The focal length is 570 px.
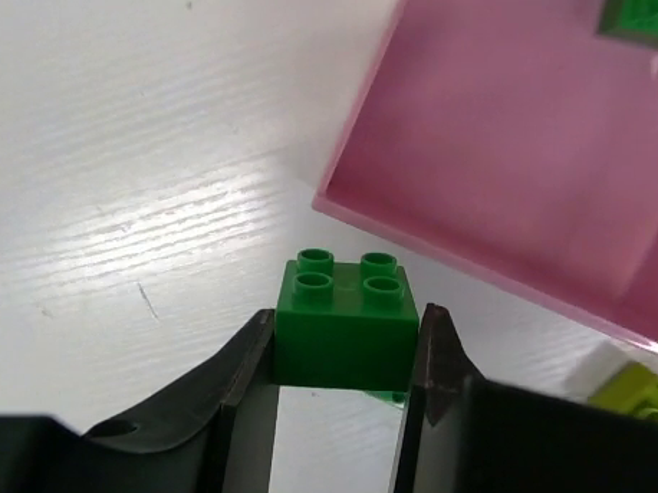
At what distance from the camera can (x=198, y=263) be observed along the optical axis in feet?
0.799

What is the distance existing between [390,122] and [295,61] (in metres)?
0.046

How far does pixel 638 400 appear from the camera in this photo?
0.235 meters

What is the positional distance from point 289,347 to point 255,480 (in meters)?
0.032

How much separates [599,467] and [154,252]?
230 millimetres

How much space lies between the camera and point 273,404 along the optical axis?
0.422 ft

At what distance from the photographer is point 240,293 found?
24.6 centimetres

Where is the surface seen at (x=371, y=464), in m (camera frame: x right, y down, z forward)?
(0.020, 0.103, 0.261)

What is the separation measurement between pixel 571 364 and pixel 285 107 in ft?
0.562

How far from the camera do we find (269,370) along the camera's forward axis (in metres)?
0.123

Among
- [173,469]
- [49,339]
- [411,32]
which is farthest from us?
[49,339]

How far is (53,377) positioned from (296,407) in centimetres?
11.0

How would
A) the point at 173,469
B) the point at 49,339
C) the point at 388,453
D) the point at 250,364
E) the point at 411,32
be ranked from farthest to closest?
the point at 49,339
the point at 411,32
the point at 250,364
the point at 173,469
the point at 388,453

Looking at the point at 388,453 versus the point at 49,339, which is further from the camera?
the point at 49,339

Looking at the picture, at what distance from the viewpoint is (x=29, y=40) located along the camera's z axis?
227 millimetres

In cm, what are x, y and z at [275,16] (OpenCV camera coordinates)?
(-2.1, -9.1, 22.7)

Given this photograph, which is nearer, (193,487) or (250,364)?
(193,487)

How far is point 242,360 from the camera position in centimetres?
11.0

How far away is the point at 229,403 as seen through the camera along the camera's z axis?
8.9 centimetres

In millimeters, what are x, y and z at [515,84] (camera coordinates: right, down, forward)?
(76, -66, 230)

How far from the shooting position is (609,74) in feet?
0.754

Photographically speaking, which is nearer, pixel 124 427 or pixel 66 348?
pixel 124 427

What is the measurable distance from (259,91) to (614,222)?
16.0 centimetres
